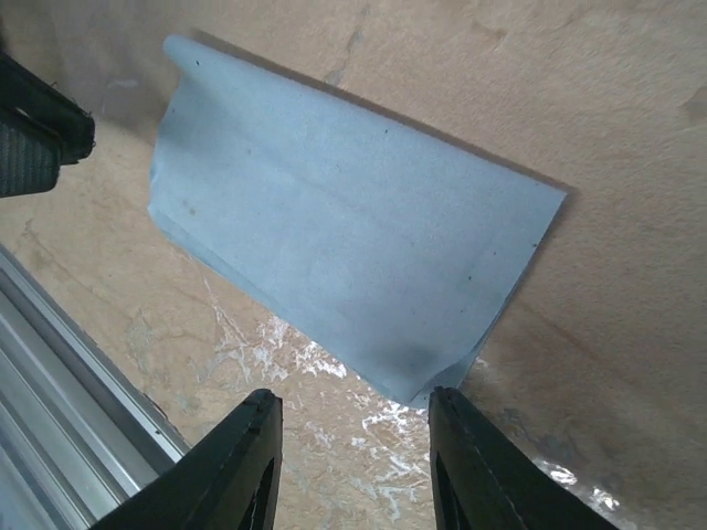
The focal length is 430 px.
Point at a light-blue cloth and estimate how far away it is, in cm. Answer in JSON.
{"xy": [387, 240], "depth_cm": 12.2}
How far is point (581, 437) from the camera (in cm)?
10.3
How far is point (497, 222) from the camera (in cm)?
10.8
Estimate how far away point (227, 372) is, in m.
0.157
